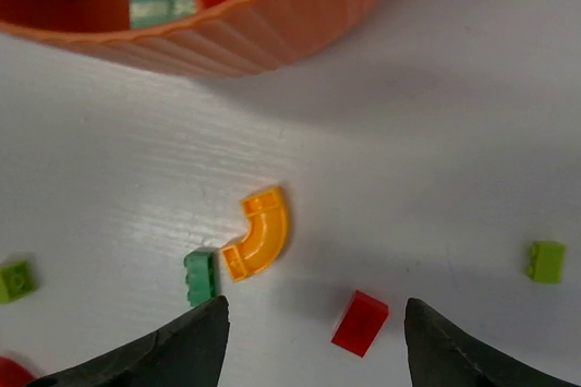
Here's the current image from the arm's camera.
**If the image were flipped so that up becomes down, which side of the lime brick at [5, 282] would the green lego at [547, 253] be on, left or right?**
right

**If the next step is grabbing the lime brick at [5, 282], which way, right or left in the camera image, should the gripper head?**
left

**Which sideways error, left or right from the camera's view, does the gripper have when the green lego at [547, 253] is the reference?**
left

